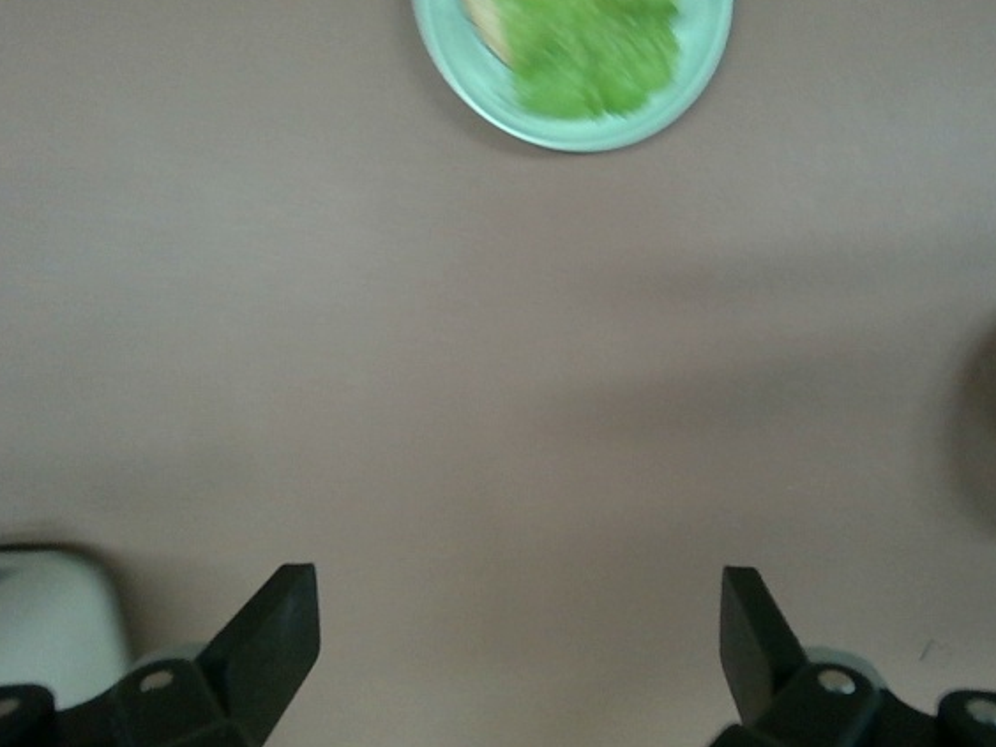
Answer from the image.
Input: What three-part shift, in the hand's frame, reaches the blue plate seen at 468,66 in inches?
Output: left by 2.0, then up by 8.7, then forward by 11.9
